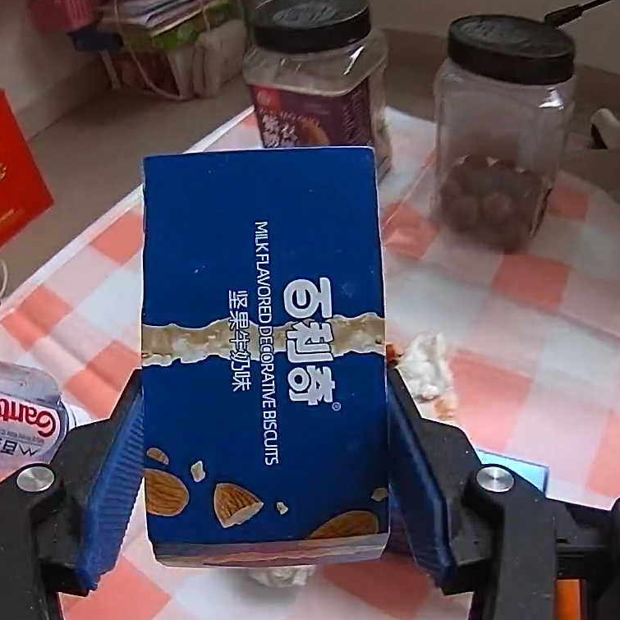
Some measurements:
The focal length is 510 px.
The physical width of the biscuit box near column 261, row 312 comes out to 5.3 centimeters.
The depth of the biscuit box near column 261, row 312 is 10.9 centimeters.
The distance from the camera to the bottle near column 2, row 427 comes out to 16.5 centimeters.
